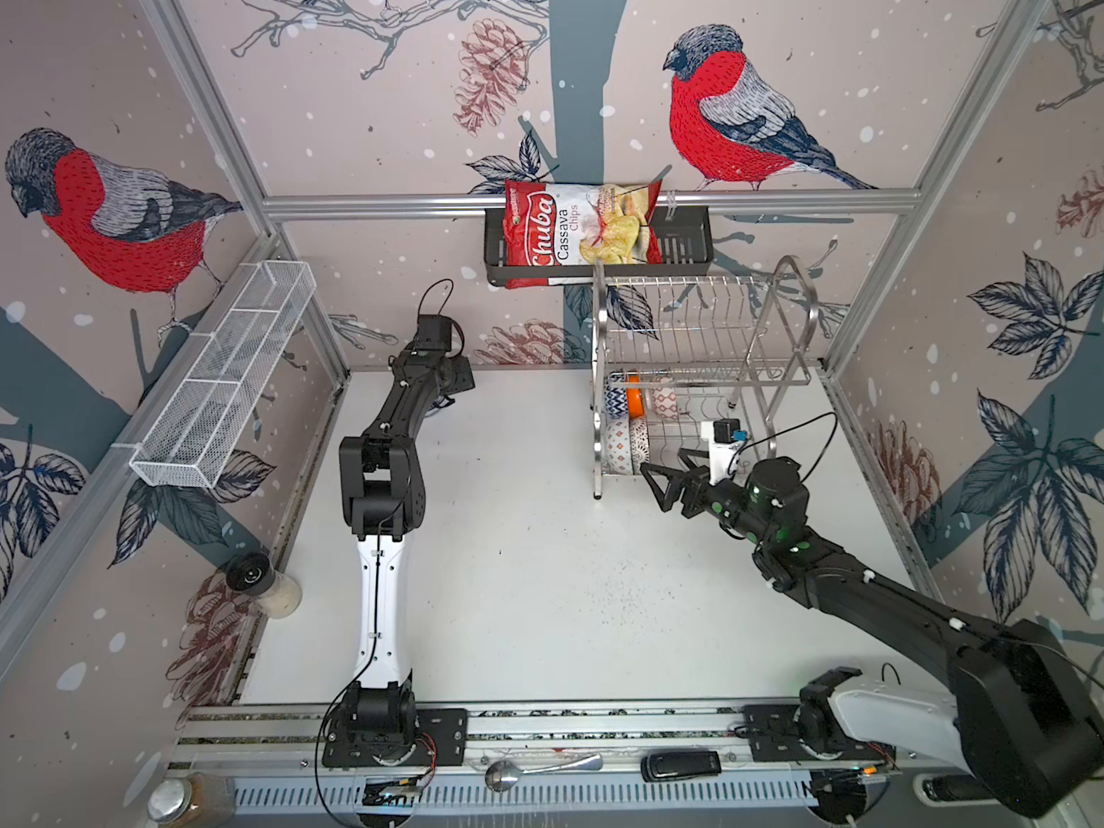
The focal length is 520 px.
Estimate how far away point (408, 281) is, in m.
1.120
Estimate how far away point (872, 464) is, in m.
1.123
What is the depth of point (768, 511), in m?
0.650
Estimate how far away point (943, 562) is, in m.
0.929
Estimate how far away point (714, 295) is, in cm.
114.4
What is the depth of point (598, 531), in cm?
96.3
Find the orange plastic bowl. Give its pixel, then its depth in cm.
(636, 406), 101.3 cm
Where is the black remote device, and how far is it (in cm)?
(675, 765), 68.3 cm
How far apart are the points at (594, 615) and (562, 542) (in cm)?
14.4
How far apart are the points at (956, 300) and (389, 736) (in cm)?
111.8
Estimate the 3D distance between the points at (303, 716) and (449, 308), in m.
0.723
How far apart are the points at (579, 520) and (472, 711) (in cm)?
36.0
